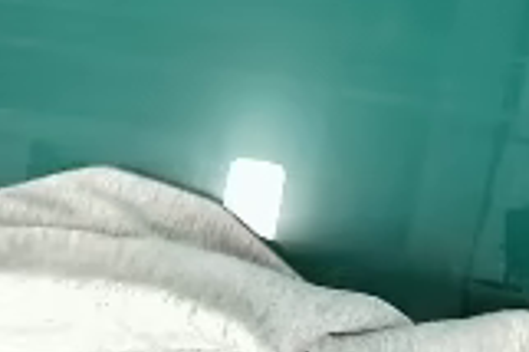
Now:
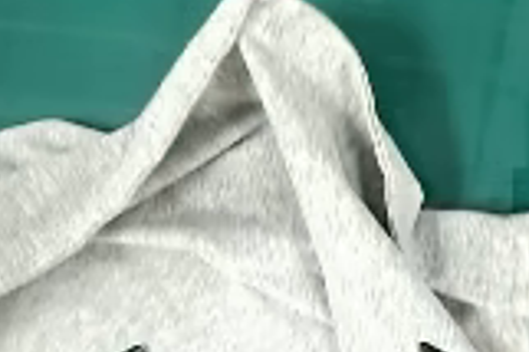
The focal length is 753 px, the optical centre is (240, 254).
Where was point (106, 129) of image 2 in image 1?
[168, 180]
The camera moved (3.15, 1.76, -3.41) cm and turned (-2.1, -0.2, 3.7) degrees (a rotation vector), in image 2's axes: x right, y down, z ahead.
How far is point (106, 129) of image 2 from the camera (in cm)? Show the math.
Match in image 1: (168, 180)
Lens distortion: small
With the camera's turn undone = (168, 180) rotated by (2.1, 0.2, -3.7) degrees = (165, 157)
Shift in x = 165 − 106 = 59 px
Pixels from centre = 165 − 240 = -75 px
Depth = (focal length × move right − pixels from centre × move ahead) / shift = (753 × 3.15 − (-75) × (-3.41)) / 59 = (2371.95 − 255.75) / 59 = 2116.2 / 59 = 35.9 cm
